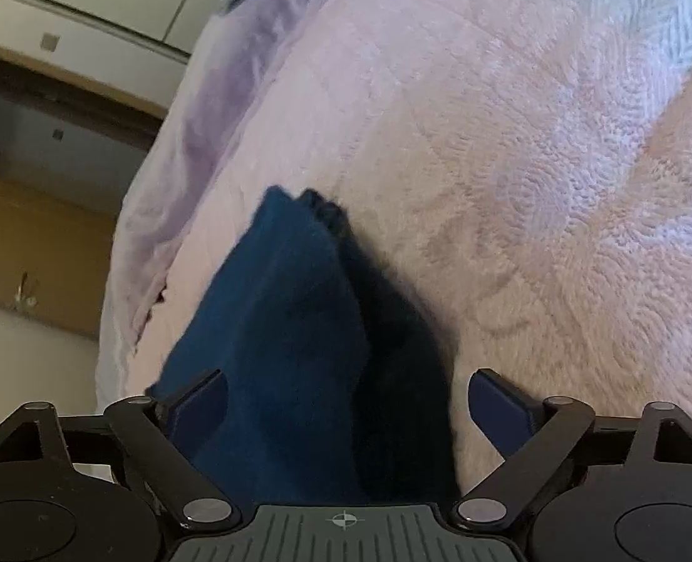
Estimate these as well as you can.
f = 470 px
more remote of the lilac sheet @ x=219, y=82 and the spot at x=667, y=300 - the lilac sheet @ x=219, y=82
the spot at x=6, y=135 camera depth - 2571 mm
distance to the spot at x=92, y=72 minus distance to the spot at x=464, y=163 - 1509 mm
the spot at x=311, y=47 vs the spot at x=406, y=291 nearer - the spot at x=406, y=291
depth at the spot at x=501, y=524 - 56 mm
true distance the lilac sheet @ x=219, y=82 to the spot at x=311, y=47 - 181 mm
